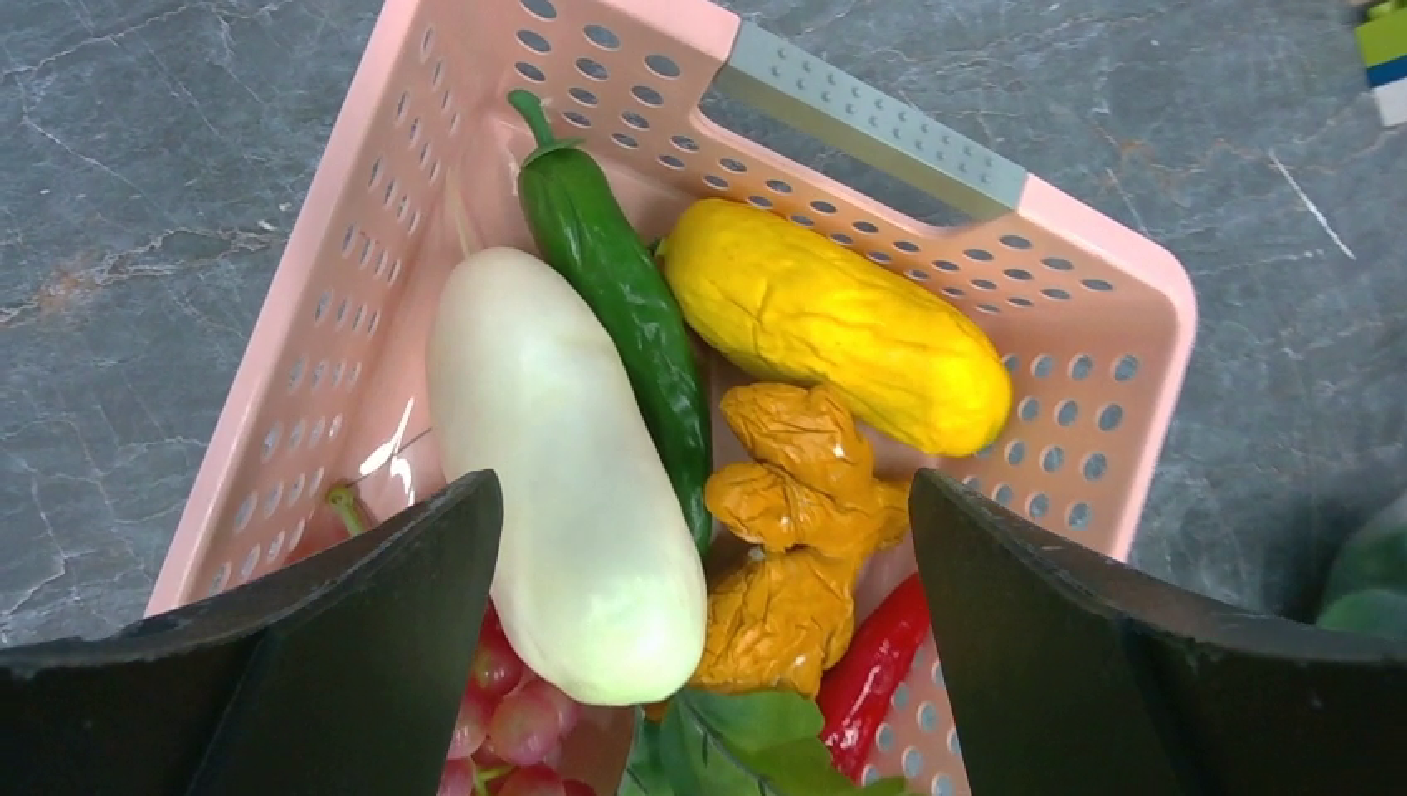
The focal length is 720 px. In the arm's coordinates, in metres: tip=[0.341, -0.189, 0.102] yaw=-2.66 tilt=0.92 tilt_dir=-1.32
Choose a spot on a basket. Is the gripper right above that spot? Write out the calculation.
Basket: at (1095, 299)
Spot straight below the gripper: (664, 472)
Gap right in the image ≈ 0.123 m
Gap up in the image ≈ 0.047 m
Image right, in the arm's axes = (cos(yaw), sin(yaw)) = (cos(-2.66), sin(-2.66)) = (-0.886, -0.463)
Image up, in the arm's axes = (-sin(yaw), cos(yaw)) = (0.463, -0.886)
Move = gap right * image right + gap up * image up = 0.123 * (-0.886, -0.463) + 0.047 * (0.463, -0.886) = (-0.087, -0.099) m
New position = tip + move = (0.341, -0.189) + (-0.087, -0.099) = (0.254, -0.288) m
Distance to move = sqrt((-0.087)^2 + (-0.099)^2) = 0.132 m
Lined up (within 0.02 m)? 0.132 >= 0.02, so no
